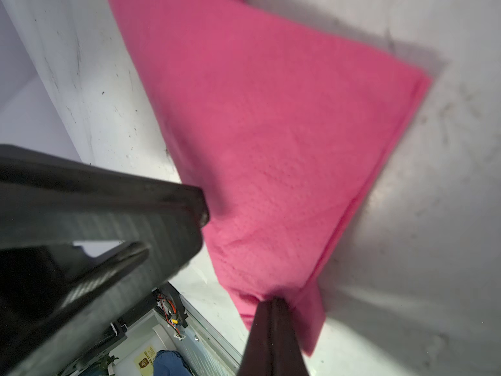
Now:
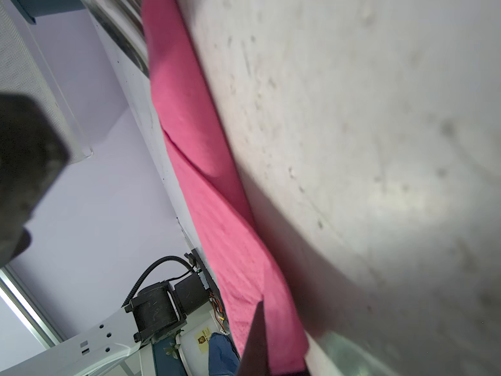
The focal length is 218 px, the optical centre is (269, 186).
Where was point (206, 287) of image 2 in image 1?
[152, 288]
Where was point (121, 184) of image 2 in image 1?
hidden
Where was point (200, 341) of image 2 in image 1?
[142, 365]
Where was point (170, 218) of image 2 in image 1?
hidden
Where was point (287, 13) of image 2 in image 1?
out of view
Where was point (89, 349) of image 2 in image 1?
out of view
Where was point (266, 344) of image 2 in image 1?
on the gripper
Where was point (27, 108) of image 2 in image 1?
moved
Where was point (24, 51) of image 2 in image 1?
out of view
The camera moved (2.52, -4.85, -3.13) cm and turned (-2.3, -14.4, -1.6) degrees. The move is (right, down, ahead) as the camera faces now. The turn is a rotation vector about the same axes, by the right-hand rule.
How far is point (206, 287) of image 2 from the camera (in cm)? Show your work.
Same point in image 1: (152, 288)
Lens distortion: small, but non-square pixels can throw off triangulation
Depth by eye ≈ 43.4 cm
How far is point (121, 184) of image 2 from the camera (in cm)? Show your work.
Same point in image 1: hidden, so can't triangulate
Depth by eye ≈ 62.0 cm
